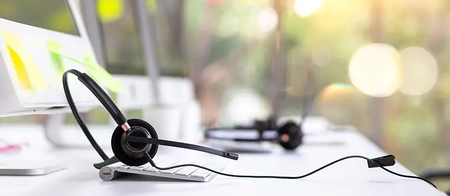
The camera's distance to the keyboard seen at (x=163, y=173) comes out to 80cm.
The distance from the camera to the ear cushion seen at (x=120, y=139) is 81cm.
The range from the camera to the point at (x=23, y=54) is 85cm.
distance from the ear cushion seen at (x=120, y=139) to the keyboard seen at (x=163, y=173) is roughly 7cm
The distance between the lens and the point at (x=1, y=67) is 81cm.
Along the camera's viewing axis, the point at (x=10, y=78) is 81cm out.
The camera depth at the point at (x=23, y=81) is 83cm.
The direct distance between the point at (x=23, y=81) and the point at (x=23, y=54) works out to 4cm.
